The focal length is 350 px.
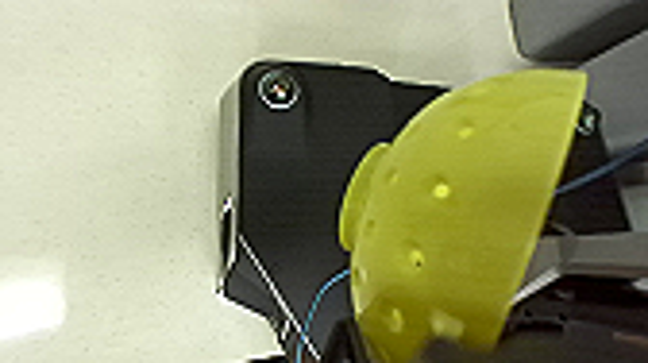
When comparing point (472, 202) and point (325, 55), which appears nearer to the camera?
point (472, 202)

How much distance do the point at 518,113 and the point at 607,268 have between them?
24.6 centimetres

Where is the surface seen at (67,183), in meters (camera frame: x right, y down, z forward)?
(-0.497, 0.003, 0.677)

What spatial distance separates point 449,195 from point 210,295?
2.290ft

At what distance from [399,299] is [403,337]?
12mm

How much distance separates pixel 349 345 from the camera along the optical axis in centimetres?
11.6

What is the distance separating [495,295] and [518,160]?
0.036 meters

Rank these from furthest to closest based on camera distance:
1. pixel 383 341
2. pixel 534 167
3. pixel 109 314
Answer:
pixel 109 314 → pixel 383 341 → pixel 534 167

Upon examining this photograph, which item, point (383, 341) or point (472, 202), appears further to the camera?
point (383, 341)

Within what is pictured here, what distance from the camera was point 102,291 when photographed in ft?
2.182

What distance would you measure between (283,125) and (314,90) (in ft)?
0.240

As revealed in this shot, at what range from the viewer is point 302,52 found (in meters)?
0.844

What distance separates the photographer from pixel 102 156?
2.286ft

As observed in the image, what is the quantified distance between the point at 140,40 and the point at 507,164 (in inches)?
33.18

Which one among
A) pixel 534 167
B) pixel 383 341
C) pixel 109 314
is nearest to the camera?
pixel 534 167

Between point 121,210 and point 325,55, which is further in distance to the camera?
point 325,55

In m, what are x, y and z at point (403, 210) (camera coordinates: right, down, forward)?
(0.025, 0.009, 0.109)

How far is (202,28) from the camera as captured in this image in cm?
78.3

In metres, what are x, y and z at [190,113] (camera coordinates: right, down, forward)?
(-0.284, -0.145, 0.747)

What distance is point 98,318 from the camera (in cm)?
65.7

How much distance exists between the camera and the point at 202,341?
27.10 inches

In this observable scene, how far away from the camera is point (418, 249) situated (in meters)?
0.104

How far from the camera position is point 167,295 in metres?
0.687
